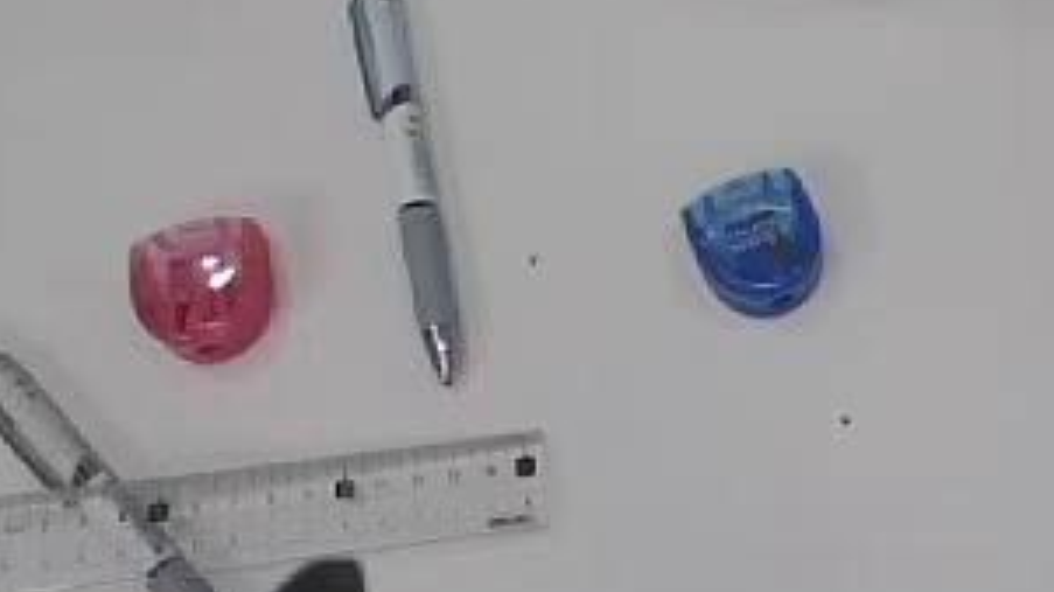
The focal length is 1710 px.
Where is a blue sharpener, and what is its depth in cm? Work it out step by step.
Pixel: (747, 239)
Endpoints: (727, 179), (793, 311)
Span in the image = sqrt((793 - 727)**2 + (311 - 179)**2) = 148 px
Real span ~ 4.3 cm
Distance = focal length * real span / span in the image = 1710 * 4.3 / 148 = 49.7 cm
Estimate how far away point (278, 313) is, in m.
0.506
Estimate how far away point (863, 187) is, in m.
0.511
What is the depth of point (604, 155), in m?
0.520
